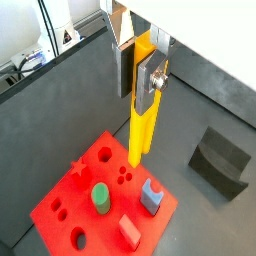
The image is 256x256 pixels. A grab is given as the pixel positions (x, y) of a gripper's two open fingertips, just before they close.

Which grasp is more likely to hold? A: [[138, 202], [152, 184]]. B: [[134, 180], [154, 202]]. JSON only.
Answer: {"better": "A", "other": "finger_hits_object"}

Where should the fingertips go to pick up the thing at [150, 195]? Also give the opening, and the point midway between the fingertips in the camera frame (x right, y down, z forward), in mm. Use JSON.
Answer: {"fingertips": [[144, 210], [155, 190]], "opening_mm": 41, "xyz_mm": [52, 112, 326]}

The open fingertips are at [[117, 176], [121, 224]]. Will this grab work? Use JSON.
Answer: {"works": false, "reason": "misses"}

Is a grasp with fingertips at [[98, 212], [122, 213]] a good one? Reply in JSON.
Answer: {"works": false, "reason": "finger_hits_object"}

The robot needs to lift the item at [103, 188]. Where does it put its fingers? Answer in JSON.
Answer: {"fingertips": [[89, 208], [114, 193]]}

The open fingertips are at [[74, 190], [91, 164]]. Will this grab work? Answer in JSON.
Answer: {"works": true}

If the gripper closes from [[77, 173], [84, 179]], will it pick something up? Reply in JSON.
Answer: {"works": false, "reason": "too_narrow"}

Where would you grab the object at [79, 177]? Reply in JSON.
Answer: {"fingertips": [[69, 183], [93, 166]]}

